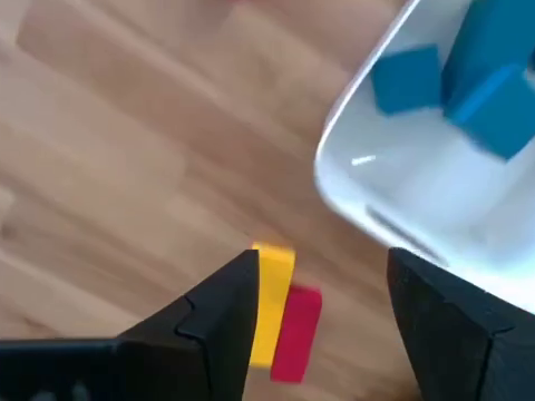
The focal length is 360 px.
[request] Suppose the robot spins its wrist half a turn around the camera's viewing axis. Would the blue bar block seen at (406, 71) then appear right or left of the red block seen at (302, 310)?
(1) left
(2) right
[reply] 1
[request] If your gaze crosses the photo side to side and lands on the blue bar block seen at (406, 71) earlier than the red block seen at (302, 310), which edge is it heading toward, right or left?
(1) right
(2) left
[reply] 2
